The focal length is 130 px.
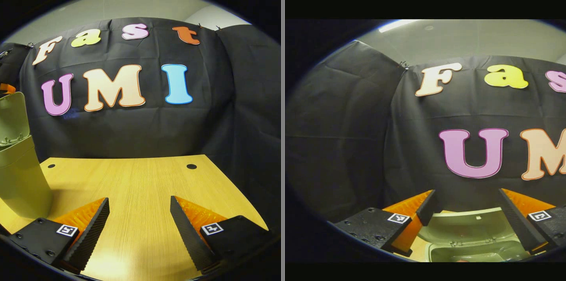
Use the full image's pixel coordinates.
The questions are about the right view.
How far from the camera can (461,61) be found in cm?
67.1

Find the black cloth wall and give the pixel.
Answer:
(343, 149)

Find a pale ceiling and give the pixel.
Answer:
[470, 38]

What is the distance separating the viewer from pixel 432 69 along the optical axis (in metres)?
0.755

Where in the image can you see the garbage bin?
[470,252]

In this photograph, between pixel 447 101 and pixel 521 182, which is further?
pixel 447 101

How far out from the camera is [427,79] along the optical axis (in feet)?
2.410

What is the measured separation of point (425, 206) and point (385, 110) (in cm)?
70.4

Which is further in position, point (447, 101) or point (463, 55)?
point (463, 55)

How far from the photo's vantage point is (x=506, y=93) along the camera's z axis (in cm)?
47.7

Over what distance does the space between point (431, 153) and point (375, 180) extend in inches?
13.94

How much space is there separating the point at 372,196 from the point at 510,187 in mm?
696

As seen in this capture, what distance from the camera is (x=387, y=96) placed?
73.1cm

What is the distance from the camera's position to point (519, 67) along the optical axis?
1.541 feet

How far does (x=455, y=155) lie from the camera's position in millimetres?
558

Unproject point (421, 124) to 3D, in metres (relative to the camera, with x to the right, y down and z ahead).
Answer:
(-0.026, -0.093, 0.661)

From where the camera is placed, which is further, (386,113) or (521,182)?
(386,113)

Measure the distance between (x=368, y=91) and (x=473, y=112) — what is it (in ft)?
1.898

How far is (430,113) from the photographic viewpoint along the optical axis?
646 mm

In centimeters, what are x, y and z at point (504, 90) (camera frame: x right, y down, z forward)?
(36.7, -29.0, 48.7)
